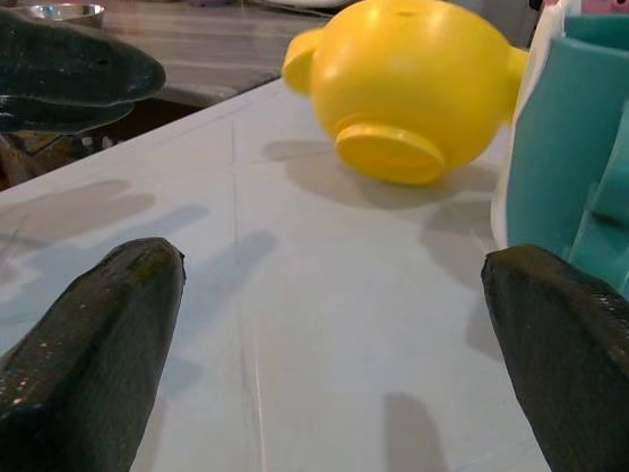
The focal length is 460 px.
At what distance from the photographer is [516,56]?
0.210 metres

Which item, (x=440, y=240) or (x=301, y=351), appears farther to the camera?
(x=440, y=240)

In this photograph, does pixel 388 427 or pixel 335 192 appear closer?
pixel 388 427

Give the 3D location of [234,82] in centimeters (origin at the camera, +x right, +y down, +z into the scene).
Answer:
(-7.8, -14.9, 44.6)

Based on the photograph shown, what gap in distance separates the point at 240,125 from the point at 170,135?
52mm

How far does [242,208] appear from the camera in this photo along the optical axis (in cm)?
24.4

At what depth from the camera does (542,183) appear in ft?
0.503

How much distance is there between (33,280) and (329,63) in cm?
16.2

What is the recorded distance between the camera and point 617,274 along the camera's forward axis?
0.123m

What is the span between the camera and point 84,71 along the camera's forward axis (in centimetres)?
15.5

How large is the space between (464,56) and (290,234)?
0.111 m

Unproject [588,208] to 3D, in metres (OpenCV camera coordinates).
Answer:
(0.079, -0.008, 0.132)

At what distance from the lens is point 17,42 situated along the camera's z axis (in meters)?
0.145

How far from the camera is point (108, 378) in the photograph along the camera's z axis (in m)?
0.064

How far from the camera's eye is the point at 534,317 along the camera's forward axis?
0.080 m

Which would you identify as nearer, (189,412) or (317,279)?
(189,412)

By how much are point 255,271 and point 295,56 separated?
0.122 meters

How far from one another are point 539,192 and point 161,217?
6.90 inches

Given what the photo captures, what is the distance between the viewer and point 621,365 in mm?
60

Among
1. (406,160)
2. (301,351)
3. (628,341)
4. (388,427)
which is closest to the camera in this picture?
(628,341)

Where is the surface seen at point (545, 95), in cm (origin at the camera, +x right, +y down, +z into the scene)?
(7.4, -4.5, 14.7)

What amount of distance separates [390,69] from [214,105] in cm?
23.3

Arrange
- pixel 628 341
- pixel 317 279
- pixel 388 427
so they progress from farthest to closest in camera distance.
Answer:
pixel 317 279, pixel 388 427, pixel 628 341
